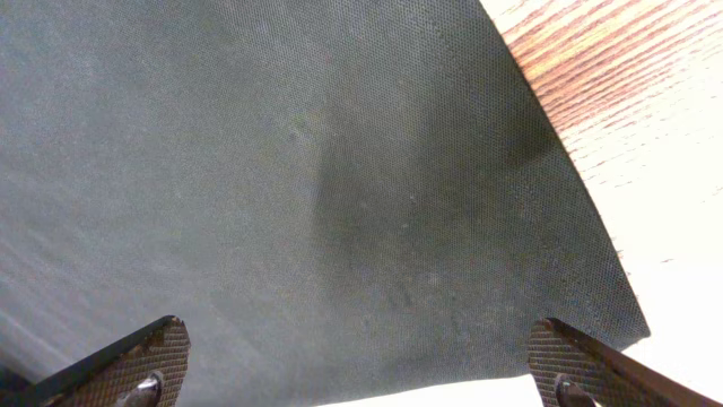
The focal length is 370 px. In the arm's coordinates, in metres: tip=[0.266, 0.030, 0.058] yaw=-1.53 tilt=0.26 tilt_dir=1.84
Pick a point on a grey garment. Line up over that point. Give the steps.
Grey garment: pixel (289, 179)
Spot straight below the gripper: (399, 212)
Gap right in the picture: about -0.049 m
Gap up in the picture: about 0.009 m
Picture right, in the arm's axes = (cos(yaw), sin(yaw)) = (cos(-1.53), sin(-1.53)) = (0.041, -0.999)
Picture up, in the arm's axes = (-sin(yaw), cos(yaw)) = (0.999, 0.041)
Move = gap right * picture right + gap up * picture up = -0.049 * (0.041, -0.999) + 0.009 * (0.999, 0.041) = (0.007, 0.049) m
New position = tip + move = (0.266, 0.030) + (0.007, 0.049) = (0.273, 0.079) m
Distance to move = sqrt(0.007^2 + 0.049^2) = 0.049 m
Lined up before the move (within 0.02 m)? 0.049 >= 0.02, so no
